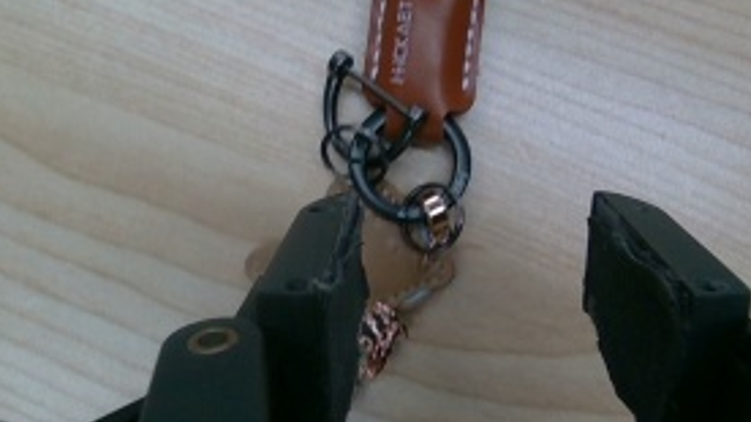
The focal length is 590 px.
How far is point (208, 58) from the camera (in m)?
0.14
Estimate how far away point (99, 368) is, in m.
0.14
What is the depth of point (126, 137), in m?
0.14
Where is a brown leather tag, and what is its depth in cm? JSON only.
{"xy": [423, 44], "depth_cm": 12.8}
